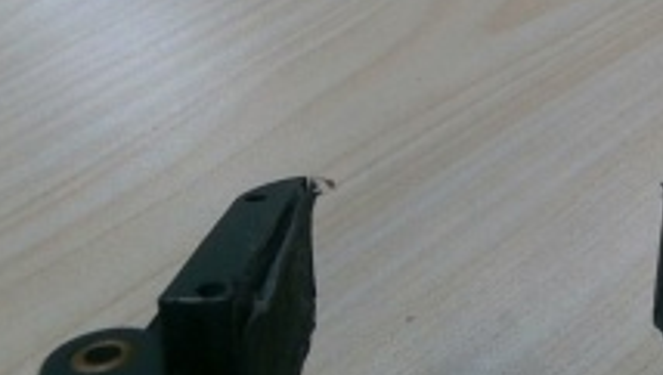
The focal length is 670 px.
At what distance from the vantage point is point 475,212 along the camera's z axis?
0.510 feet

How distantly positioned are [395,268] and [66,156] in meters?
0.10

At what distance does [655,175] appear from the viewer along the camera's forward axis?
0.15 meters

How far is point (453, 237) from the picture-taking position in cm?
15.3

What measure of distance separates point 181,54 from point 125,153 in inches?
1.46

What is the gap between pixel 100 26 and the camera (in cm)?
22.5

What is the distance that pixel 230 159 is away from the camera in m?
0.18

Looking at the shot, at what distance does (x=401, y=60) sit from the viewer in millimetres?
188

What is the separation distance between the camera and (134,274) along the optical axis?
168 millimetres

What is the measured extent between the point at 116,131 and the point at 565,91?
123 mm

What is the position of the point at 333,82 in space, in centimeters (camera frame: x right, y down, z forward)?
(0.1, -2.9, 18.9)

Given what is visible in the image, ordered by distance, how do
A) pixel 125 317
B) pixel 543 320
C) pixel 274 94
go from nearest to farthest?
pixel 543 320 < pixel 125 317 < pixel 274 94

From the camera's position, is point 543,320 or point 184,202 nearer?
point 543,320

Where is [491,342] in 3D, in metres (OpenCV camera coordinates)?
(0.033, 0.032, 0.137)

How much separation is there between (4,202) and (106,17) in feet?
0.23

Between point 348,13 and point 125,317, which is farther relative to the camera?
point 348,13

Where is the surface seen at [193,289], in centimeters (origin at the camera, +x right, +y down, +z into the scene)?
(-1.4, 1.1, 7.5)

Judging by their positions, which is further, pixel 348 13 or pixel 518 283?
pixel 348 13

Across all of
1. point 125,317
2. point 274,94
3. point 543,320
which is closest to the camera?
point 543,320

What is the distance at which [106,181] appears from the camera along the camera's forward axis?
0.19 m

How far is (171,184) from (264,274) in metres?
0.10

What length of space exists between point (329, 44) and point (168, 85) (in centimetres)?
4.8

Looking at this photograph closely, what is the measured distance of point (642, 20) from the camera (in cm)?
17.6
